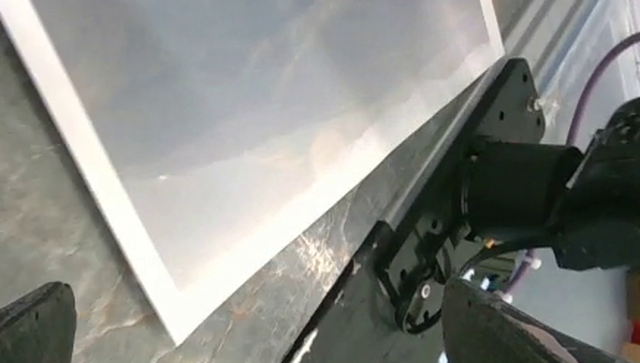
**Question:** The spot at <106, 163>: more than 20 inches from the lens or not? (yes/no)
**Answer:** no

**Question:** Could you estimate how far the spot at <414, 55> is from the camera? (Unit: inches) Roughly is fine. Reply in plain English.
**Answer:** Looks like 15 inches.

**Question:** From the camera, how far is the spot at <590, 131>? (Unit: inches) Roughly is fine. Reply in plain English.
**Answer:** Maybe 22 inches.

